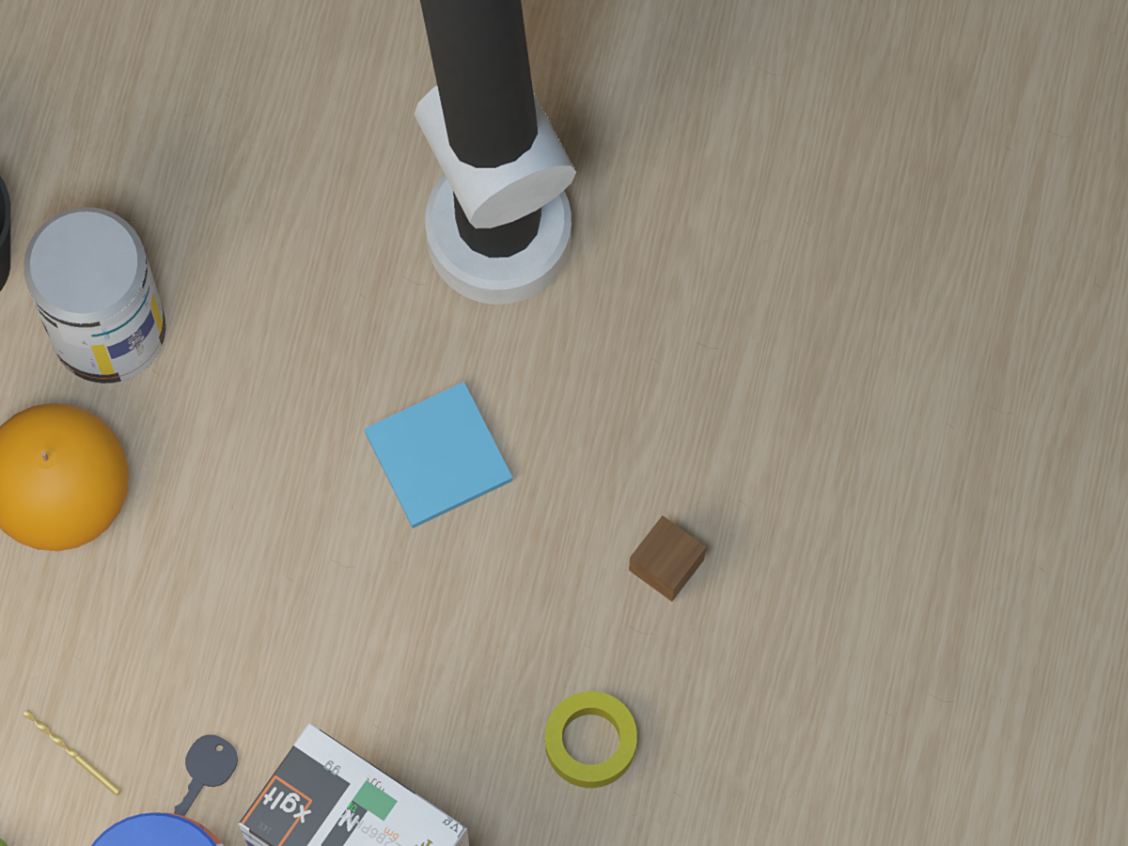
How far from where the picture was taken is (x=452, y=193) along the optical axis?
2.217m

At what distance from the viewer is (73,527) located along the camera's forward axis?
7.024 feet

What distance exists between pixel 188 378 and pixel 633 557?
0.909 ft

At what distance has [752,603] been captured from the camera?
2188 mm

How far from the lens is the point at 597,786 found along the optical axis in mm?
2155

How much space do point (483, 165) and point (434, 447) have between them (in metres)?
0.209

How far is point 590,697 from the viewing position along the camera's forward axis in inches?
84.76

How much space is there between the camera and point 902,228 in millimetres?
2249

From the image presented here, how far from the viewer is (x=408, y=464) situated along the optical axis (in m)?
2.201

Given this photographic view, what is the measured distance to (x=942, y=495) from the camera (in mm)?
2205

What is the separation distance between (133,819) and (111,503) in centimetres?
19.2

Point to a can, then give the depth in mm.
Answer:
(95, 294), 2109 mm

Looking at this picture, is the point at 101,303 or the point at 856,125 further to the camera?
the point at 856,125

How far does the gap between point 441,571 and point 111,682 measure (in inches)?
7.62

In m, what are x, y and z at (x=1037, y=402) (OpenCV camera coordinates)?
(0.268, -0.011, 2.220)

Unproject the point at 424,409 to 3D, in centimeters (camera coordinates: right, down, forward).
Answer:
(-7.9, -0.8, 221.0)
